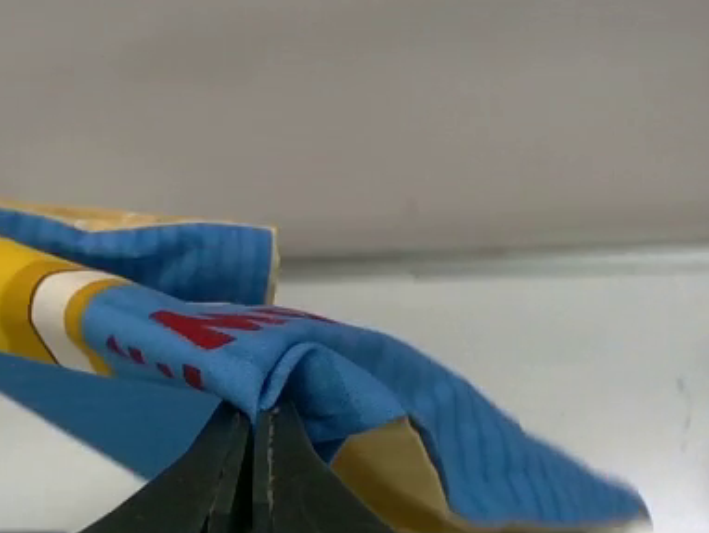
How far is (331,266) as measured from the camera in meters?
0.794

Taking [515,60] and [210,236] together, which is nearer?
[210,236]

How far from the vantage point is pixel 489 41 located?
57.2 cm

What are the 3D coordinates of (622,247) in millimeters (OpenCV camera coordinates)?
(253, -17, 722)

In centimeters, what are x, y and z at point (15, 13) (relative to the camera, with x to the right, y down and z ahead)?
(-28.0, -20.9, 59.2)

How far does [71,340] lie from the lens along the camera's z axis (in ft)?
0.497

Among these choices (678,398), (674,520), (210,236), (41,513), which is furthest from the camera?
(41,513)

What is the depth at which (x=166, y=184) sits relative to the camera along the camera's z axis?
0.735m

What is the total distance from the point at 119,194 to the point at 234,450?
0.694m

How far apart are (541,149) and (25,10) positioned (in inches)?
17.55

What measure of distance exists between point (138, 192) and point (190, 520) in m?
0.707

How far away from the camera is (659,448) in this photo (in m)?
0.601

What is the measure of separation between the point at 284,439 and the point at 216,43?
0.538 metres

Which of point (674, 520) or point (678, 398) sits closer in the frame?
point (674, 520)

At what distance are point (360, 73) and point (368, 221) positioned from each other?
6.98 inches

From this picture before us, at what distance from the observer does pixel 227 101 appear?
0.642 m

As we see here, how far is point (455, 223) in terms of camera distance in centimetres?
73.1

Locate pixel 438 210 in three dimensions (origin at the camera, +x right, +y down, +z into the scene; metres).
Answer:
(0.080, -0.053, 0.720)

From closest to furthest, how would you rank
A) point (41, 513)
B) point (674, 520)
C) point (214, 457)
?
point (214, 457) < point (674, 520) < point (41, 513)

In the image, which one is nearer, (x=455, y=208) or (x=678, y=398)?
(x=678, y=398)

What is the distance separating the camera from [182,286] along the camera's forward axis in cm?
18.7

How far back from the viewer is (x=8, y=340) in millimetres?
161

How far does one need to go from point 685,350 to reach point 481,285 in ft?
0.628
